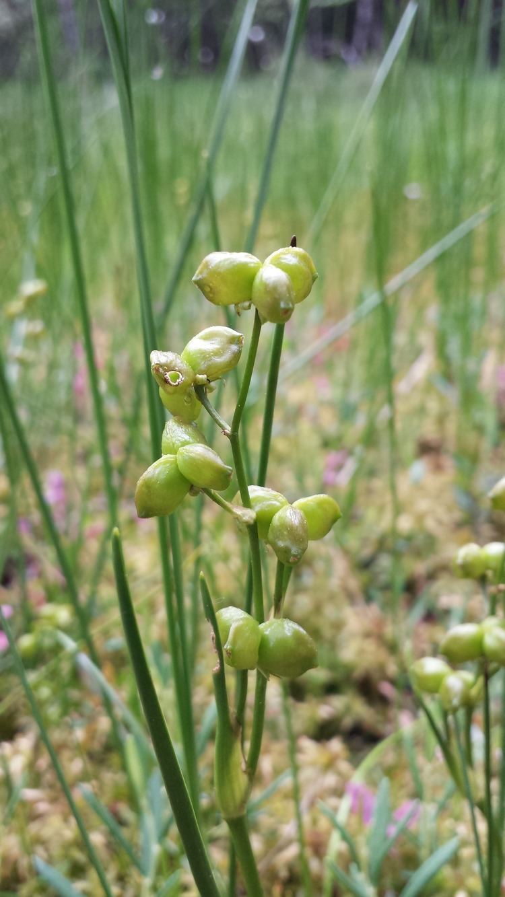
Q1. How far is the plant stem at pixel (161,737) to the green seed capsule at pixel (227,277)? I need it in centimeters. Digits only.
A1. 4.0

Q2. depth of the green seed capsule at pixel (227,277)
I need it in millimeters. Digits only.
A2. 87

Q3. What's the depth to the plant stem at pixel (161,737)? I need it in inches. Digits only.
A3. 3.2

